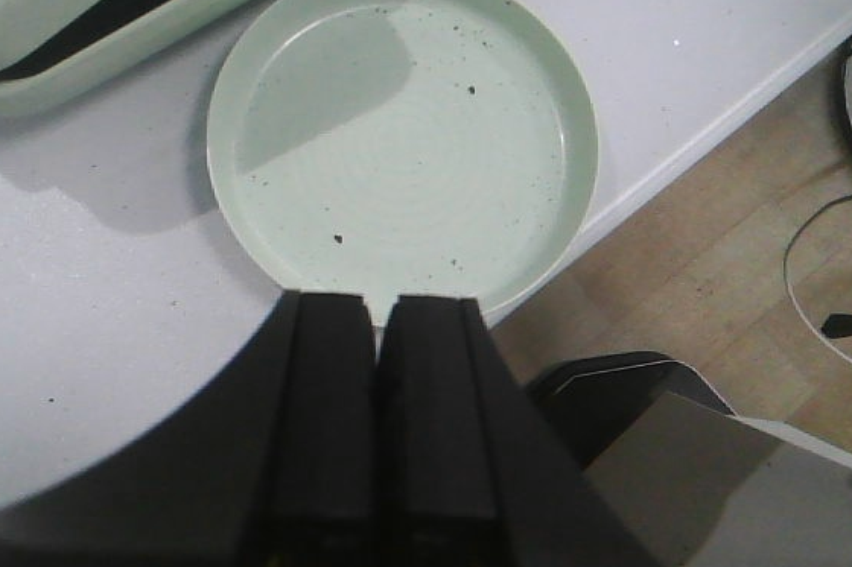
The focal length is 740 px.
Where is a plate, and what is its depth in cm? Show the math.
Location: (402, 129)
Opposite edges: (207, 145), (597, 145)
Size in the image = 597 - 207 = 390 px
Real size ≈ 18.3 cm
Depth = focal length * real size / size in the image = 740 * 18.3 / 390 = 34.7 cm
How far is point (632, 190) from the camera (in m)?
0.370
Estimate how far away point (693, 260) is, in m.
1.199
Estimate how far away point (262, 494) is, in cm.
7.1
